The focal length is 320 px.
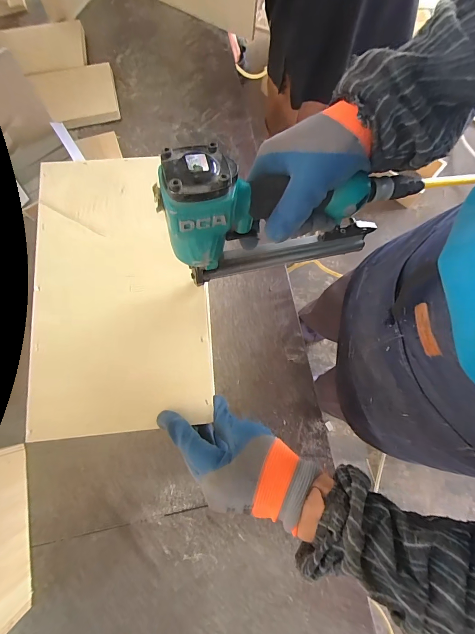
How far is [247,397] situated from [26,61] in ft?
2.391

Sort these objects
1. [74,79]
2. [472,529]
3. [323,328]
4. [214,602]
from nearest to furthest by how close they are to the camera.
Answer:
[472,529], [214,602], [74,79], [323,328]

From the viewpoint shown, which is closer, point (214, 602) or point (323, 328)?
point (214, 602)

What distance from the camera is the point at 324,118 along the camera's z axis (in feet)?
0.868

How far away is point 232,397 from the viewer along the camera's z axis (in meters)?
0.485

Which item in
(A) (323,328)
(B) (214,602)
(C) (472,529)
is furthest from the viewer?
(A) (323,328)

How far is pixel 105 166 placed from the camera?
0.424m

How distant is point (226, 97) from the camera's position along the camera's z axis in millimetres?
629

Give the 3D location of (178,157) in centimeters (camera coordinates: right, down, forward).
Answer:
(-4.6, -12.5, 25.0)

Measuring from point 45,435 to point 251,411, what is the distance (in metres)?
0.271

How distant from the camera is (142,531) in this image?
17.43 inches

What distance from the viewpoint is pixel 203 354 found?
0.375 metres

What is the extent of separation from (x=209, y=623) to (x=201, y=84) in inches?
34.75

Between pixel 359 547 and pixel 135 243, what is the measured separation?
0.389 metres

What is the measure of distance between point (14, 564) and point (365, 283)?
0.660 meters

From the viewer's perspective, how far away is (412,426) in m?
0.458

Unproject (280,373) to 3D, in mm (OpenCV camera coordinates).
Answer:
(69, 90, 505)

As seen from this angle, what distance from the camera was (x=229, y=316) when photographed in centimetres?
51.3

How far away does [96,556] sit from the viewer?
1.421 ft

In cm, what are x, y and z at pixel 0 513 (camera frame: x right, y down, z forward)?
(-29.2, 24.1, 39.2)

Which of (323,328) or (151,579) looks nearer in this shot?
(151,579)

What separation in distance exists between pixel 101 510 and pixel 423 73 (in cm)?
60.3

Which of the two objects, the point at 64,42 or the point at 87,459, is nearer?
the point at 87,459
